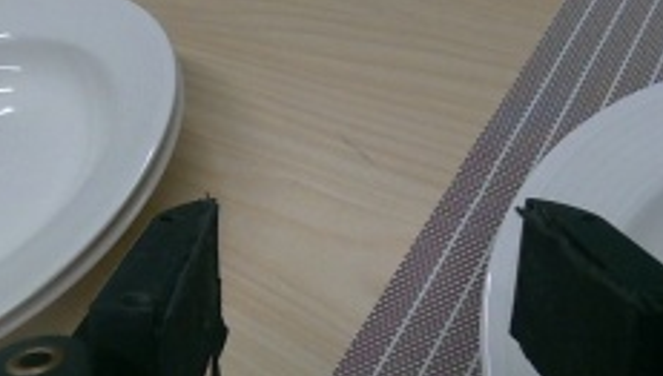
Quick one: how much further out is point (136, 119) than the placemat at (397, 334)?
About 3.2 cm
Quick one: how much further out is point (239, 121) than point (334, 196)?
About 3.8 cm
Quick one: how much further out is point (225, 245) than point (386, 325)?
About 3.3 cm
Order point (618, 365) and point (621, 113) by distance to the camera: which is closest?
Point (618, 365)
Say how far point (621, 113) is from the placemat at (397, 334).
About 10.2 cm
